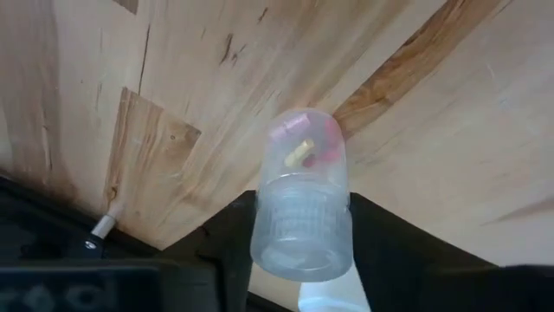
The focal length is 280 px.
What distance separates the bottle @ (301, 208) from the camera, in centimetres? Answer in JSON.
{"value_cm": 9.0}
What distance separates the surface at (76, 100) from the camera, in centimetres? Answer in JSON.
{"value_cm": 15.4}
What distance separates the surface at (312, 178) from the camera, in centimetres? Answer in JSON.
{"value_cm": 9.6}
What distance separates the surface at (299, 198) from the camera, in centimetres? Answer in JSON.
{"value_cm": 9.1}
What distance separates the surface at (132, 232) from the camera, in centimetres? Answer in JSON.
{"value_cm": 26.9}
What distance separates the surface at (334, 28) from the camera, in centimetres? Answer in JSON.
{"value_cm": 9.9}
